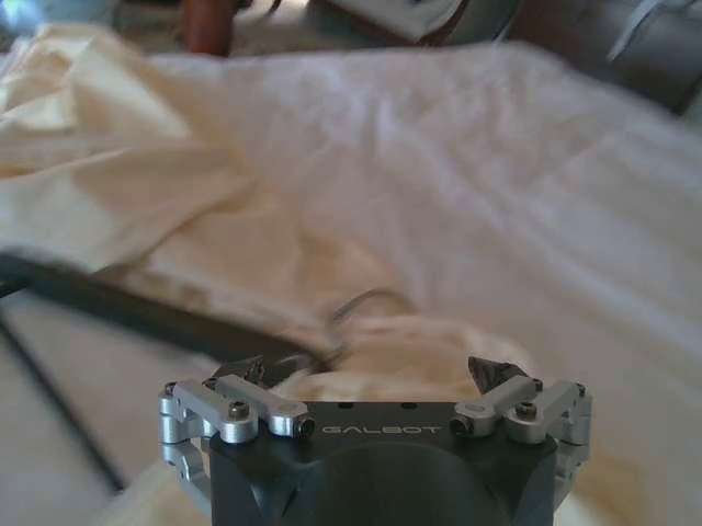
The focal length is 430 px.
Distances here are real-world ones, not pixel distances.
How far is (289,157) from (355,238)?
164 mm

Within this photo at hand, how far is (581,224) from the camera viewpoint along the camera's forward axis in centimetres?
55.8

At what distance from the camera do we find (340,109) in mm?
678

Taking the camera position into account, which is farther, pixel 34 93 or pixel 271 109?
pixel 271 109

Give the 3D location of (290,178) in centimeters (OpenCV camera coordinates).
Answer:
(-6.4, -10.1, 48.9)

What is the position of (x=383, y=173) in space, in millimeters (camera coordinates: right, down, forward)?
(47, -120, 553)

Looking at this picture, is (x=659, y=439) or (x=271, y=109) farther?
(x=271, y=109)

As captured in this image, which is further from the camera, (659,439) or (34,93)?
(34,93)

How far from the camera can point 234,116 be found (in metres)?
0.576

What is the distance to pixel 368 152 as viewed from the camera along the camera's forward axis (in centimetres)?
58.6

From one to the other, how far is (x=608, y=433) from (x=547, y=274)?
0.188 meters

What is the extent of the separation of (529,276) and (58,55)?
562 millimetres

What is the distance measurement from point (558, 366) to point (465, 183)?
0.958ft

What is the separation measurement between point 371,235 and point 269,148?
19.5 centimetres

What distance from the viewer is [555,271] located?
1.586 feet

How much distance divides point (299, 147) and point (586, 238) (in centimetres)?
38.4

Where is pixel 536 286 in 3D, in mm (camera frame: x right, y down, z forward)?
(201, 21, 453)

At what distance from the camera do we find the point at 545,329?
1.321 ft

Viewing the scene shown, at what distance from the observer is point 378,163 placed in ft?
1.873

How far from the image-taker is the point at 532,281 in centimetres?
45.8

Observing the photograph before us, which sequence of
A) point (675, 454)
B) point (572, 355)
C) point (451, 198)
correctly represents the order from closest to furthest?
point (675, 454)
point (572, 355)
point (451, 198)

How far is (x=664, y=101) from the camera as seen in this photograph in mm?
2349

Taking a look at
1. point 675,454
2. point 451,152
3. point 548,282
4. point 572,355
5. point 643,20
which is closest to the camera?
point 675,454
